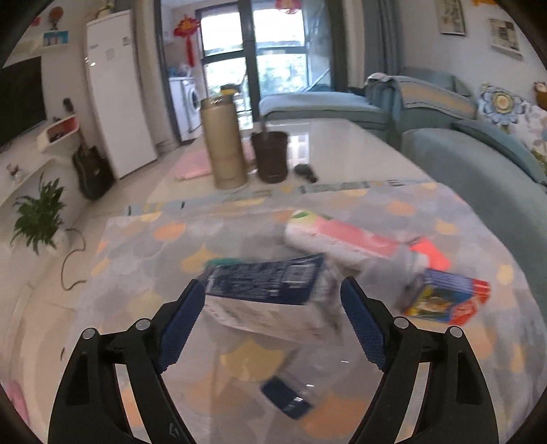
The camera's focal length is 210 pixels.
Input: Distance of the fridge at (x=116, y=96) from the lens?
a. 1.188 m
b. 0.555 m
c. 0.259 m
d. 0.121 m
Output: a
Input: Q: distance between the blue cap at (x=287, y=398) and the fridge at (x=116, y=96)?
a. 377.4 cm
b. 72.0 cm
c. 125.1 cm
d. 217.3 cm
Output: d
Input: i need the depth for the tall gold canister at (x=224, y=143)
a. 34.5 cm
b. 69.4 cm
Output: a
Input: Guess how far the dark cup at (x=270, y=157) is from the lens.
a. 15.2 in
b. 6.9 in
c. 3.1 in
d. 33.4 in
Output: a
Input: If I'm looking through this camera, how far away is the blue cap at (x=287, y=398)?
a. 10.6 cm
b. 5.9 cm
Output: a
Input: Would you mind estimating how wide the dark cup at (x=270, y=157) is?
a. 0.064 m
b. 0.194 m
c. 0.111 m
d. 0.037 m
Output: a
